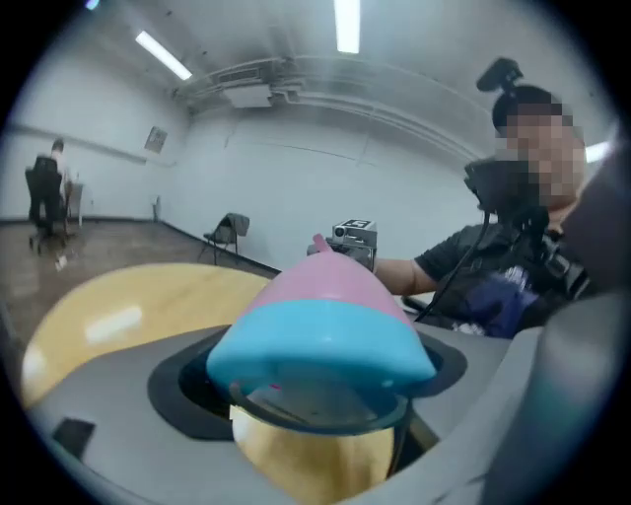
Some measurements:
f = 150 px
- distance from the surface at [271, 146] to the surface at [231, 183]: 1.14 m
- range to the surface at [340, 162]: 2.42 m
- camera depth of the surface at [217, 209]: 2.87 m
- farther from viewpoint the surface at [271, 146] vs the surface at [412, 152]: The surface at [271, 146]
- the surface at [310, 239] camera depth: 2.66 m
